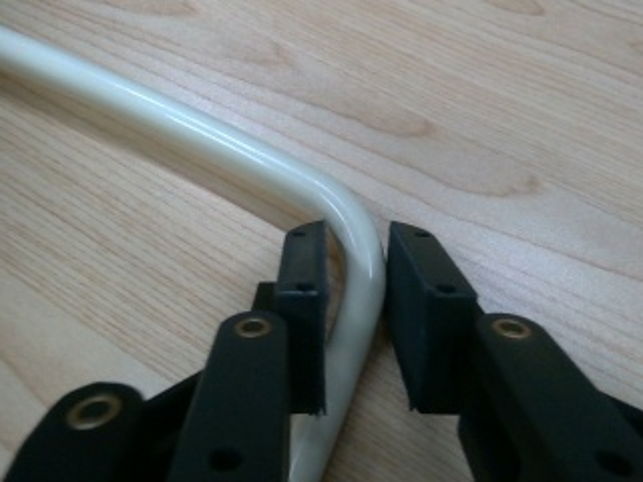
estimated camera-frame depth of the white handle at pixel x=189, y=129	108 mm.
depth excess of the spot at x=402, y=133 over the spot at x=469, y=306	53 mm.
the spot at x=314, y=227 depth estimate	93 mm.
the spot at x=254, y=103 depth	127 mm.
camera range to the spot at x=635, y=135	129 mm.
